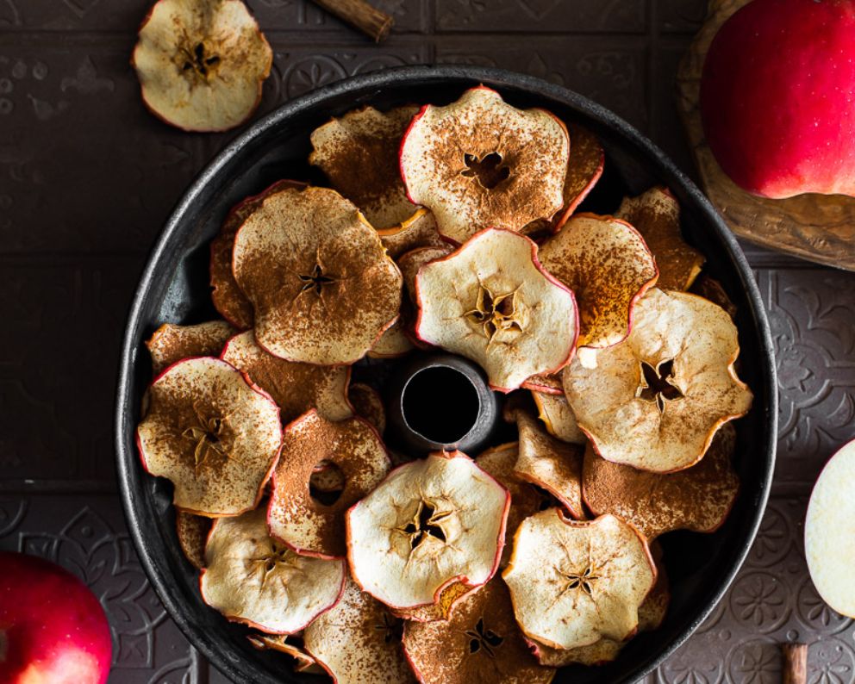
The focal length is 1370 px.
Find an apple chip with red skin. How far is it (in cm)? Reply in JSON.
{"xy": [661, 384], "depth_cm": 49.5}
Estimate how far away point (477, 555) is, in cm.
48.0
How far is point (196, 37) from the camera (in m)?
0.548
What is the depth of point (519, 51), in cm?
55.6
